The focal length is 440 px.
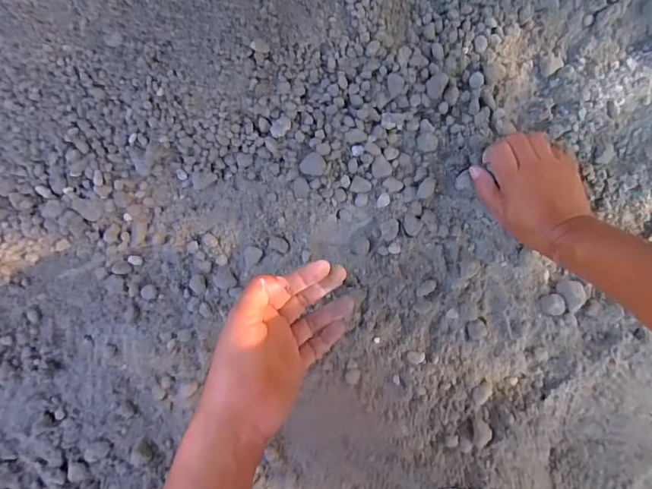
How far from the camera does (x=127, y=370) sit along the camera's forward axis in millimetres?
490

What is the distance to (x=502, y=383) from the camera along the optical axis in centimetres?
47.8

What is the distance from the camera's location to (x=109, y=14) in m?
0.420

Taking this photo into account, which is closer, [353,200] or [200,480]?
[200,480]

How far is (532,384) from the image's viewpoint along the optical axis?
478 millimetres

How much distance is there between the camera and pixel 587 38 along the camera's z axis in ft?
1.658

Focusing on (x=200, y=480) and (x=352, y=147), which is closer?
(x=200, y=480)

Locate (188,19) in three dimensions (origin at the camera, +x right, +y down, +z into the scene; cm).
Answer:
(-13.4, -22.0, 42.7)

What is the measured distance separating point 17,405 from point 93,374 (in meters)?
0.091

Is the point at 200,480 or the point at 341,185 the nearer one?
the point at 200,480

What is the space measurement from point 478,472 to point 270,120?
434mm

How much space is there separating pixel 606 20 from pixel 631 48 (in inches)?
1.76

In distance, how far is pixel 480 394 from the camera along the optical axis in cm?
46.2

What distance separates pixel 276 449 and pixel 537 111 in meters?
0.479

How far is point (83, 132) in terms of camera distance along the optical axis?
473 millimetres

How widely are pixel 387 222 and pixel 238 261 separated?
0.171 meters

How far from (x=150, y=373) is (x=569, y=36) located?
615 millimetres

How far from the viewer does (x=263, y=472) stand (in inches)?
18.42

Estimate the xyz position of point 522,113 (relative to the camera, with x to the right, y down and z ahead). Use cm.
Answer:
(22.7, -15.2, 50.7)

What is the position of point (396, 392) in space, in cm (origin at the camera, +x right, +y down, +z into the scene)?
(7.5, 15.9, 46.8)

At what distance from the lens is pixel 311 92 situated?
47.8 cm
